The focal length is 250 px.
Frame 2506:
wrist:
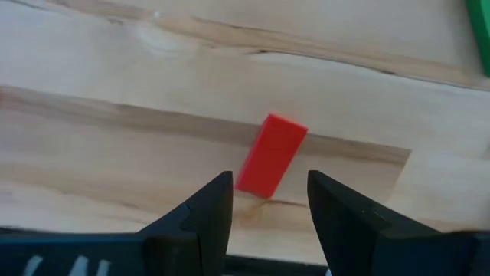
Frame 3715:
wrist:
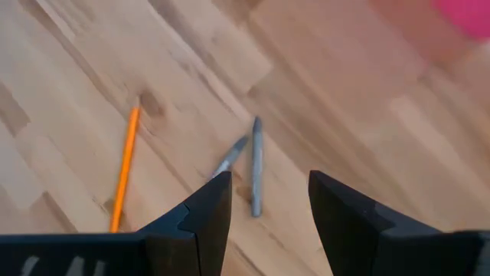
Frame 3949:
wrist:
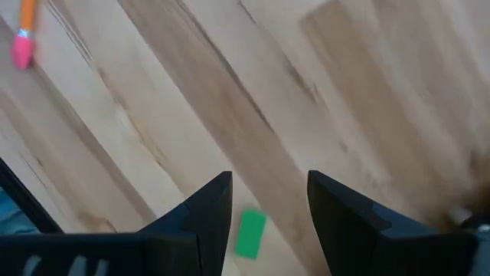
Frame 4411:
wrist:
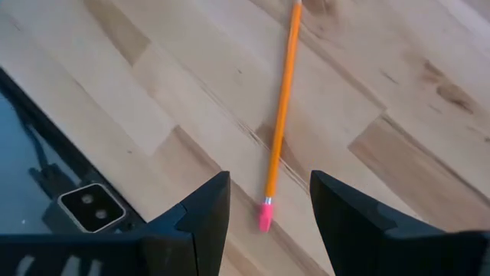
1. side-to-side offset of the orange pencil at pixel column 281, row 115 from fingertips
right: 1.5 centimetres
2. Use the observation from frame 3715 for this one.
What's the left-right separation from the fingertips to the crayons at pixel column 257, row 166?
left: 0.4 centimetres
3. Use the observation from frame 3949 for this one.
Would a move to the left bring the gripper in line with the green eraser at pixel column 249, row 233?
yep
